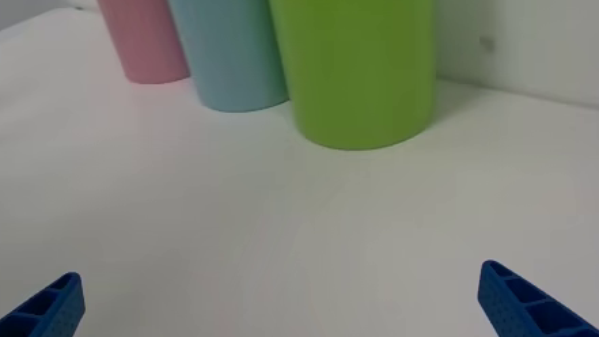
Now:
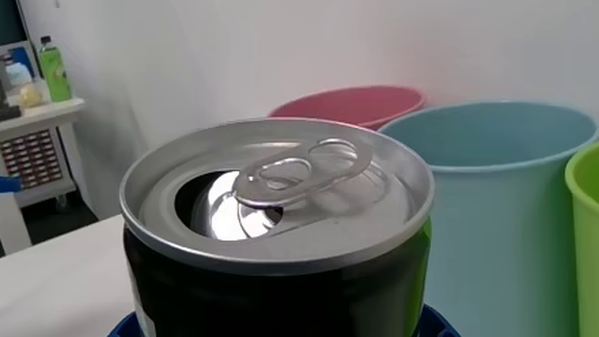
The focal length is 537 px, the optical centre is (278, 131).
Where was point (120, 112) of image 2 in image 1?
out of view
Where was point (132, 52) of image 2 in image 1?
out of view
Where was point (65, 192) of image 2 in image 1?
out of view
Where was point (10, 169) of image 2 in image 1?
out of view
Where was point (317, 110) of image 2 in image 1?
out of view
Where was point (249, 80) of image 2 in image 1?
out of view
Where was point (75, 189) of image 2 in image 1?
out of view
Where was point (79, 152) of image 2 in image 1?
out of view
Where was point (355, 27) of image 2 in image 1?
out of view
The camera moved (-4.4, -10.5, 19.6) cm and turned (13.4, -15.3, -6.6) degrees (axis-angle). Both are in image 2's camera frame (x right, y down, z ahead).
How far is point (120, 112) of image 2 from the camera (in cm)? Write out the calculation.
In image 1: out of view, so can't triangulate
Depth by eye ≈ 182.6 cm
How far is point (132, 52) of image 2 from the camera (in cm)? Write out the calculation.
In image 1: out of view, so can't triangulate
Depth by eye ≈ 150.6 cm
